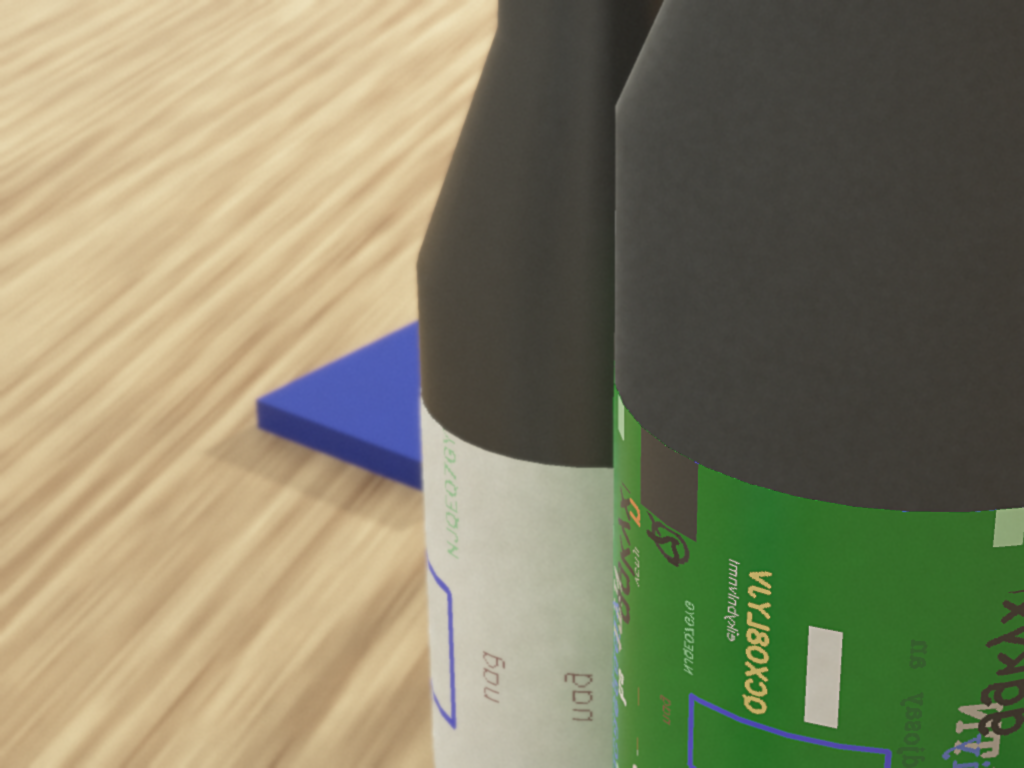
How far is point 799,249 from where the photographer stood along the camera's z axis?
246 mm

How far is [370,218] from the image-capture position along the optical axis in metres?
0.76

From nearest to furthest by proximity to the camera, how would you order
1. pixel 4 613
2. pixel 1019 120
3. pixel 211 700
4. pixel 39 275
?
pixel 1019 120 < pixel 211 700 < pixel 4 613 < pixel 39 275

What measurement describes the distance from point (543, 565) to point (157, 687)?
17.2cm

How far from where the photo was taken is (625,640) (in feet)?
0.97

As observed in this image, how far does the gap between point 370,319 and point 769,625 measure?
1.375 feet

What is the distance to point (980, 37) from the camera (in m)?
0.24

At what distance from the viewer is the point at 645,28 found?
326 millimetres

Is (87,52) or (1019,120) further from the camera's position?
(87,52)

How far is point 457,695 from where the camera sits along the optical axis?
0.38 m

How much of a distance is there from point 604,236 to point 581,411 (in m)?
0.03

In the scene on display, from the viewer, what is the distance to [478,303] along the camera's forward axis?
0.34 metres

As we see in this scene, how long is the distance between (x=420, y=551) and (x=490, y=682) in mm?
183

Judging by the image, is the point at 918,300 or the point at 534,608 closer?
the point at 918,300

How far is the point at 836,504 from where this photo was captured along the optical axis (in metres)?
0.26

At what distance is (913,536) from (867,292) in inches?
1.24

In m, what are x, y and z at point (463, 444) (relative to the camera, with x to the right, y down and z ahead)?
(-0.008, 0.010, 0.350)

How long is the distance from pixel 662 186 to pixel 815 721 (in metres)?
0.07

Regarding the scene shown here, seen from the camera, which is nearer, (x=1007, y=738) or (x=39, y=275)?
(x=1007, y=738)

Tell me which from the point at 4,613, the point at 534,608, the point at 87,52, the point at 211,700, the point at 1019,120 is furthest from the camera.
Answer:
the point at 87,52

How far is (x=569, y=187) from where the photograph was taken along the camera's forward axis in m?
0.33

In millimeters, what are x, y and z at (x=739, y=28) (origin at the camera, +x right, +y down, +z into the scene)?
(26, -41, 250)

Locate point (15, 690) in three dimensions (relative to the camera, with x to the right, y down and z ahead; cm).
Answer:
(-11.2, 6.9, 49.4)
